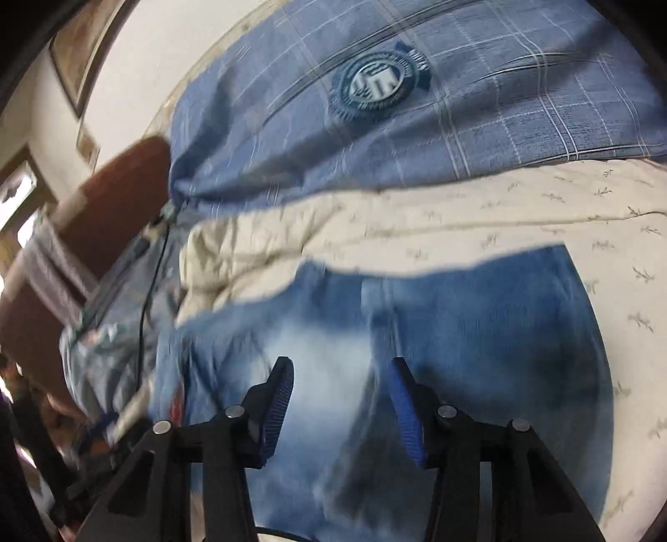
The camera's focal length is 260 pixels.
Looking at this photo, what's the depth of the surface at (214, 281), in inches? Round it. Depth: 15 in.
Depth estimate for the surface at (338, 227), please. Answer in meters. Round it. Depth: 0.35 m.
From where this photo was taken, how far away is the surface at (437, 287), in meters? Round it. It's 0.15 m away.
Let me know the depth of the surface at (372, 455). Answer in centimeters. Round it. Looks like 13 cm.
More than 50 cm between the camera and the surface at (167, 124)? yes
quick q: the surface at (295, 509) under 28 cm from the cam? yes
